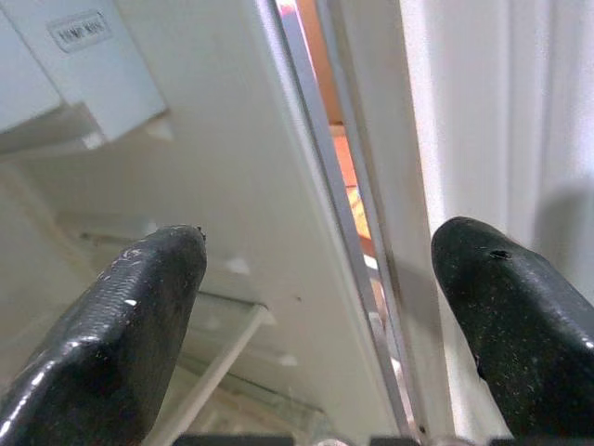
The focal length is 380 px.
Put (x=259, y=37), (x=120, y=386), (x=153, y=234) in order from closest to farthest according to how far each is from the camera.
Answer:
(x=120, y=386) → (x=153, y=234) → (x=259, y=37)

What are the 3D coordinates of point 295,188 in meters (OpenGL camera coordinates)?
(-0.001, 0.020, -0.215)

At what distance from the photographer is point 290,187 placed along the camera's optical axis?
218 millimetres

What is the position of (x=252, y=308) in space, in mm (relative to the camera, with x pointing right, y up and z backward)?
(-38, -72, -319)

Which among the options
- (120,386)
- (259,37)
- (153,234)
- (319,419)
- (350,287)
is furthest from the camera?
(319,419)

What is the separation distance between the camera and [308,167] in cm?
20.4

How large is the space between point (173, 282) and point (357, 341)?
241 mm

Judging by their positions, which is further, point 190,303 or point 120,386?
point 190,303

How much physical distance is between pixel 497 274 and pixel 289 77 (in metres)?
0.138

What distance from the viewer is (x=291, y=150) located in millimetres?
199

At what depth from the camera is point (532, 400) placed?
65mm

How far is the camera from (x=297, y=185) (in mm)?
214

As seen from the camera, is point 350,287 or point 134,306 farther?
point 350,287

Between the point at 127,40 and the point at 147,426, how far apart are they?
18.7cm

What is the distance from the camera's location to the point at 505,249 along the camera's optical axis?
7.4 centimetres

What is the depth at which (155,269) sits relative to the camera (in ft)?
0.233

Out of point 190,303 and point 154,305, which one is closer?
point 154,305

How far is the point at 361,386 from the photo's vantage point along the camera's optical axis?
0.338 m

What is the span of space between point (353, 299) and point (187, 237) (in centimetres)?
19.3

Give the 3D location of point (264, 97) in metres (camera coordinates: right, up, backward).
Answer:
(-0.017, 0.063, -0.187)

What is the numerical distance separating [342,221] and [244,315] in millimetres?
145

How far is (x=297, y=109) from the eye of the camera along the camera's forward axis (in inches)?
7.32

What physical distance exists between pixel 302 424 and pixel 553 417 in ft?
1.324
